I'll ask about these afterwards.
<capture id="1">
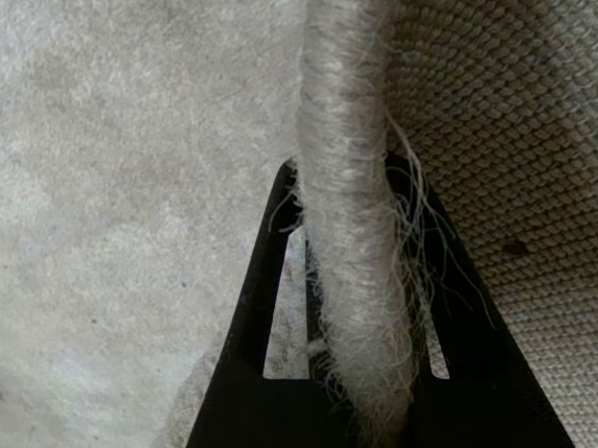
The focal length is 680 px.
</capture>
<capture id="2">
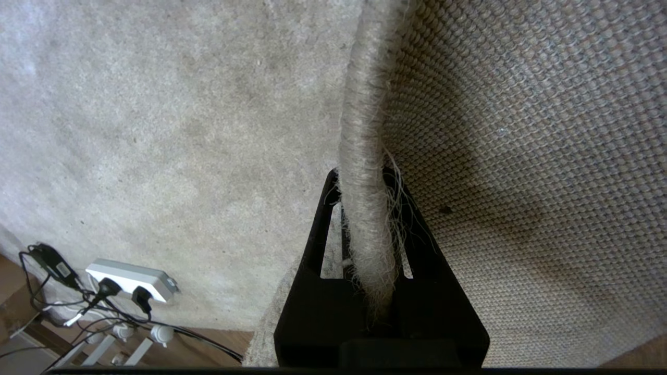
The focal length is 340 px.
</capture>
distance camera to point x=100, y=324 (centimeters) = 94.6
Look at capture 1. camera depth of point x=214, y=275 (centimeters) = 38.7
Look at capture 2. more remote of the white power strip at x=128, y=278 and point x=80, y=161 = white power strip at x=128, y=278
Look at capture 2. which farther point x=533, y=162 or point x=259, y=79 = point x=259, y=79
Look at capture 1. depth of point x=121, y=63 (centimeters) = 30.9
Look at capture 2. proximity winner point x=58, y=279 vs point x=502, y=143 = point x=502, y=143
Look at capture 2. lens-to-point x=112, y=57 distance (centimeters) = 31.2
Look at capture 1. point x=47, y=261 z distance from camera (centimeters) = 44.8
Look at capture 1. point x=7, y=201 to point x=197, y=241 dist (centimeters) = 13.5
